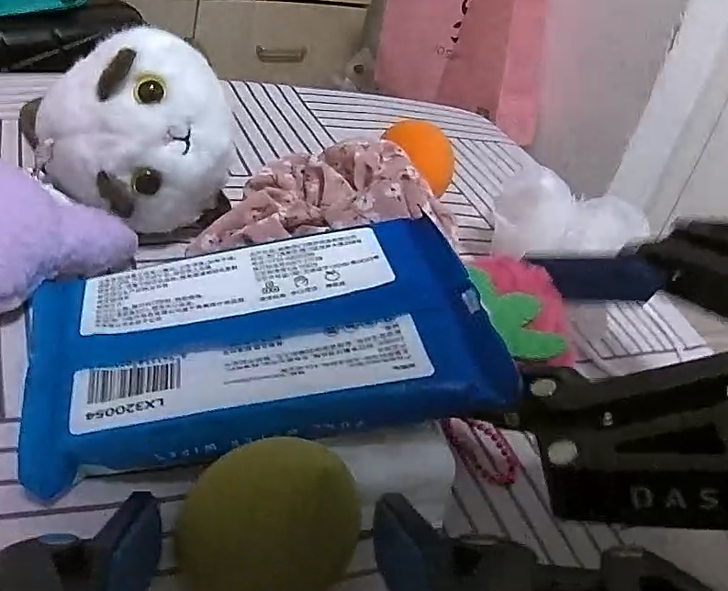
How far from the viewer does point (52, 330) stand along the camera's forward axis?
0.182 m

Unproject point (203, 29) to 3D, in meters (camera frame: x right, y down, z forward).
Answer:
(-0.260, -0.459, 1.091)

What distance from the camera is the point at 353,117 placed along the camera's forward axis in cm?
40.5

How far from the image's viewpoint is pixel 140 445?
15.2cm

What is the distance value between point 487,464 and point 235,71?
110.3 centimetres

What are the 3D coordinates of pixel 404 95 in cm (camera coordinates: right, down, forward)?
(6.8, -31.1, 104.5)

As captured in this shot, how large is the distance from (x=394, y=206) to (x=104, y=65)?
0.108 metres

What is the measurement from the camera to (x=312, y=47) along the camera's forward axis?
1.232m

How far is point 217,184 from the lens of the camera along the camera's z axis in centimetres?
24.2

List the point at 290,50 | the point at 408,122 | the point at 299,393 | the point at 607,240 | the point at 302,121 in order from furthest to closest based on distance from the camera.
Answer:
the point at 290,50
the point at 302,121
the point at 408,122
the point at 607,240
the point at 299,393

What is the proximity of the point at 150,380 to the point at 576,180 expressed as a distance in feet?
2.663

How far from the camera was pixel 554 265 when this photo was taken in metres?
0.240

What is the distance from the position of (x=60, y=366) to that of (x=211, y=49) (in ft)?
3.500

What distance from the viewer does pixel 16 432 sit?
16.7 centimetres

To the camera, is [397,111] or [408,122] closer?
[408,122]

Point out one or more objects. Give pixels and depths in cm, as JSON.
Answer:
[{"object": "olive green ball", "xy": [268, 528], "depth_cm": 13.8}, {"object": "pink paper bag", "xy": [465, 30], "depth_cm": 92.6}, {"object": "white fluffy wad", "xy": [566, 214], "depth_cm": 28.4}, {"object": "white cat plush", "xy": [153, 140], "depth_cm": 21.3}, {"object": "blue wipes pack", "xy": [254, 351], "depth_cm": 17.4}, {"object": "orange ball", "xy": [424, 145], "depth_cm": 31.6}]

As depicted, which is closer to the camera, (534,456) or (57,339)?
(57,339)

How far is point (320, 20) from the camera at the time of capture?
1.200 metres
